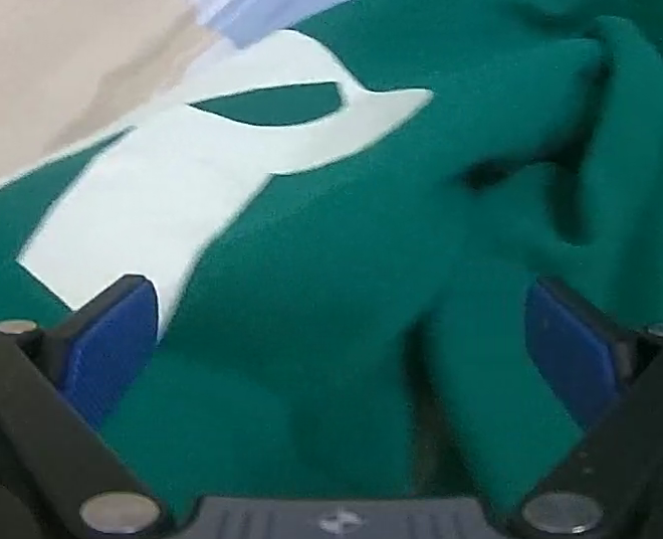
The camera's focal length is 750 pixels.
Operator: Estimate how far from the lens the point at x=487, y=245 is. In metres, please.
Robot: 0.278
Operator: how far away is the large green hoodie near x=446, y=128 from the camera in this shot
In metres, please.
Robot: 0.272
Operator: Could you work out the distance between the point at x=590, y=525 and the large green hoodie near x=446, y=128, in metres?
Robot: 0.222
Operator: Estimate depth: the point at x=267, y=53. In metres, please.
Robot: 0.326
